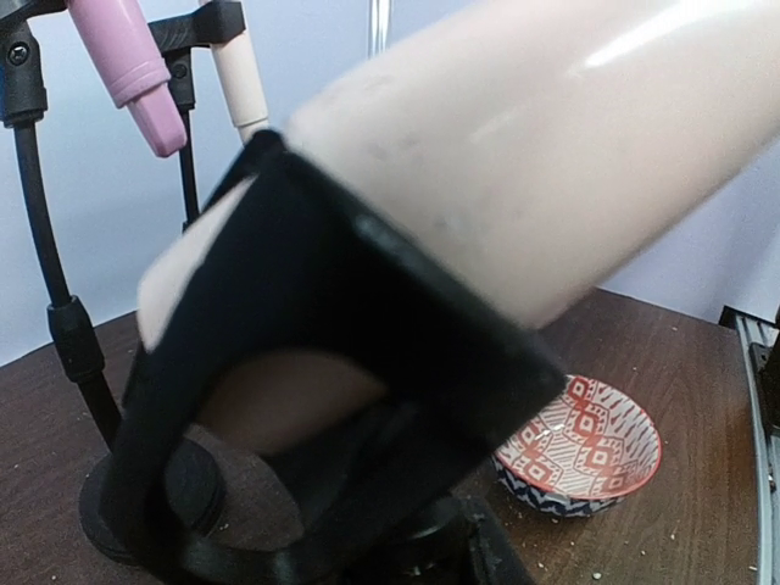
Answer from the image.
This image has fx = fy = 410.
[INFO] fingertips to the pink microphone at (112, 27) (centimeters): 22.8
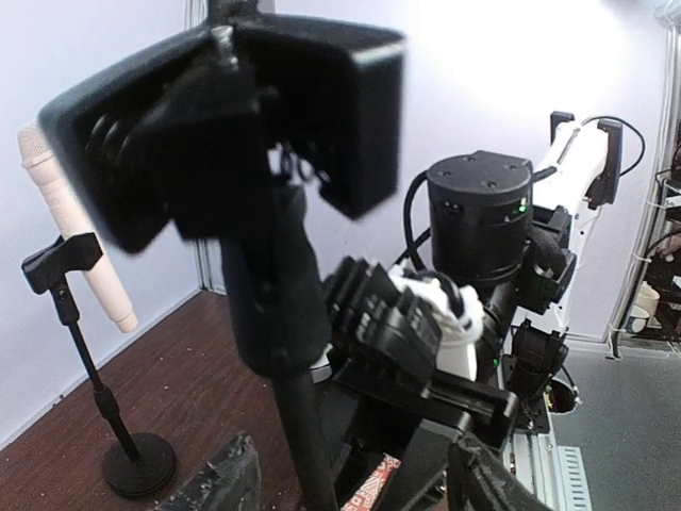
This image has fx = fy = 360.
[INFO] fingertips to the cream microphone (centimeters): 30.9
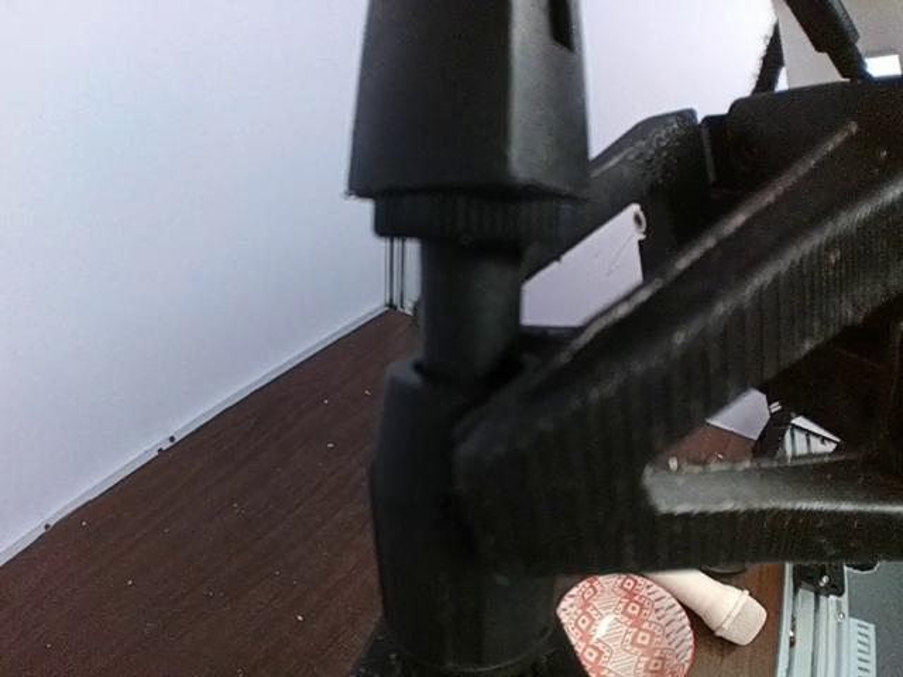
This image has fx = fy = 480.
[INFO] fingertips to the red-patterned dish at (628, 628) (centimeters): 34.7
